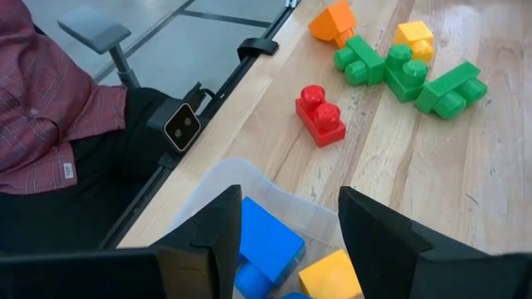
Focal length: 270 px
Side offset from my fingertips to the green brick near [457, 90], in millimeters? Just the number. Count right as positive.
+191

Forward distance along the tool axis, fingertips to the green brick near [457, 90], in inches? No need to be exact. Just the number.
8

